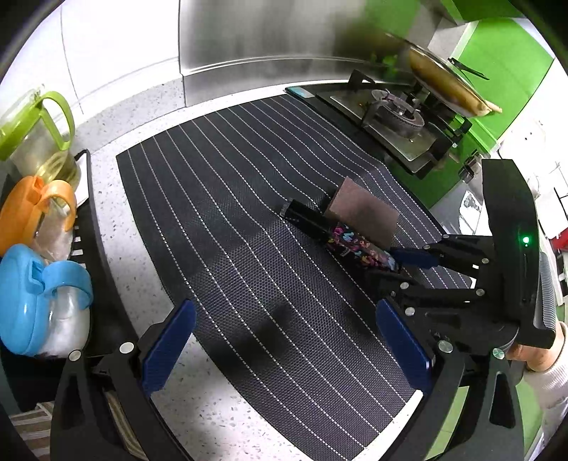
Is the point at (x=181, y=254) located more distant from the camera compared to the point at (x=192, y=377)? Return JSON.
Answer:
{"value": true}
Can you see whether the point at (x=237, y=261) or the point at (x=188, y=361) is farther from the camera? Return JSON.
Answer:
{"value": "point at (x=237, y=261)"}
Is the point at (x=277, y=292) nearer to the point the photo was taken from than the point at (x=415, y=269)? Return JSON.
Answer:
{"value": true}
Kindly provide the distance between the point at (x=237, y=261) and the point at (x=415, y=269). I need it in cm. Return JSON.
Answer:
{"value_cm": 19.2}
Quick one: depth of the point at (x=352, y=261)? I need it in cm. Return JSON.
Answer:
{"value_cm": 20.1}
